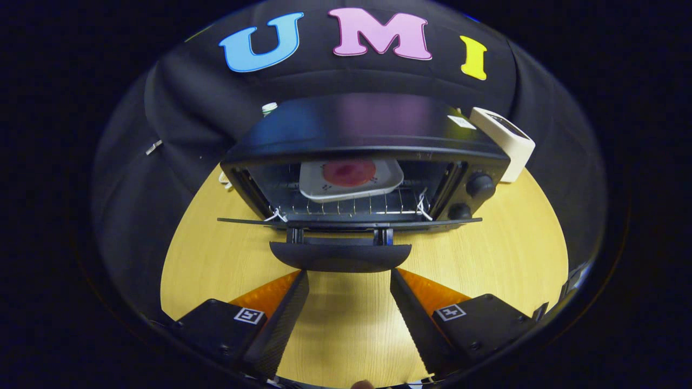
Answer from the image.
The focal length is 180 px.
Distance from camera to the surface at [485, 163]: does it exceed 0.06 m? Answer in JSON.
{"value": true}
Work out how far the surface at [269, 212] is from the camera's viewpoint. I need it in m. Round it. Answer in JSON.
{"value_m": 0.22}
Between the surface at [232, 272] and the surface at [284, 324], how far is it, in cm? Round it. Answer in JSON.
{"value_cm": 25}
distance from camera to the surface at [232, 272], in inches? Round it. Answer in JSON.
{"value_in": 10}
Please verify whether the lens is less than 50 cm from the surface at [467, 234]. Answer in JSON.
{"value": true}
